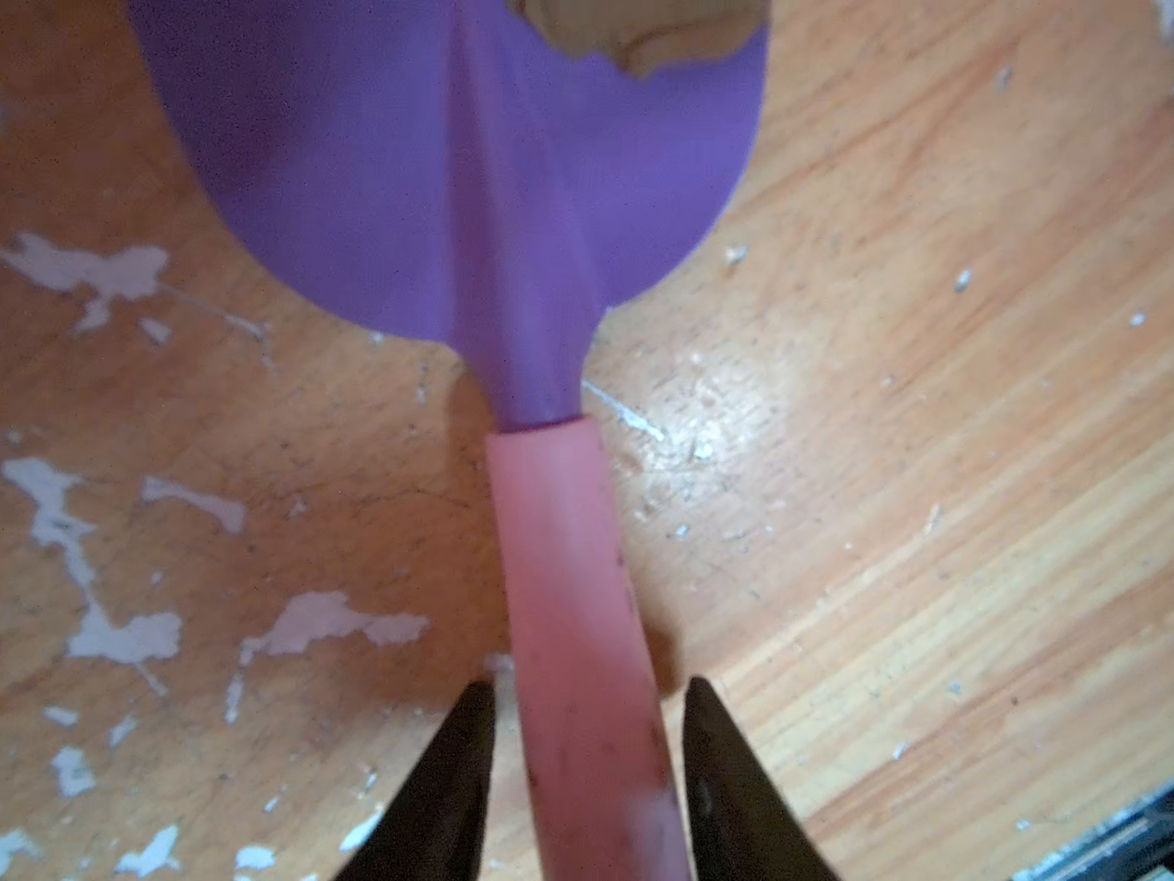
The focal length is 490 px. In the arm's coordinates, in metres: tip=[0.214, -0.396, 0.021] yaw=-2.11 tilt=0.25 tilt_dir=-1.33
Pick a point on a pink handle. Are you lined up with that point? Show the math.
Pink handle: pixel (609, 830)
Spot straight below the gripper: (581, 705)
Error right in the picture ≈ -0.001 m
Error up in the picture ≈ 0.005 m (measured in the arm's xy plane; from this camera angle, the point appears below the landing spot)
Picture right, in the arm's axes = (cos(yaw), sin(yaw)) = (cos(-2.11), sin(-2.11)) = (-0.513, -0.858)
Picture up, in the arm's axes = (-sin(yaw), cos(yaw)) = (0.858, -0.513)
Move = error right × picture right + error up × picture up = -0.001 × (-0.513, -0.858) + 0.005 × (0.858, -0.513) = (0.005, -0.002) m
New position = tip + move = (0.214, -0.396) + (0.005, -0.002) = (0.219, -0.398) m
Length of the move = √(0.005² + (-0.002)²) = 0.005 m
Lined up (within 0.02 m)? 0.005 < 0.02, so yes
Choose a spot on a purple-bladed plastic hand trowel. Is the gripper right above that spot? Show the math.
Purple-bladed plastic hand trowel: pixel (453, 178)
Spot straight below the gripper: (581, 705)
Error right in the picture ≈ -0.017 m
Error up in the picture ≈ 0.087 m
Picture right, in the arm's axes = (cos(yaw), sin(yaw)) = (cos(-2.11), sin(-2.11)) = (-0.513, -0.858)
Picture up, in the arm's axes = (-sin(yaw), cos(yaw)) = (0.858, -0.513)
Move = error right × picture right + error up × picture up = -0.017 × (-0.513, -0.858) + 0.087 × (0.858, -0.513) = (0.083, -0.030) m
New position = tip + move = (0.214, -0.396) + (0.083, -0.030) = (0.297, -0.426) m
Length of the move = √(0.083² + (-0.030)²) = 0.088 m
Lined up (within 0.02 m)? 0.088 ≥ 0.02, so no
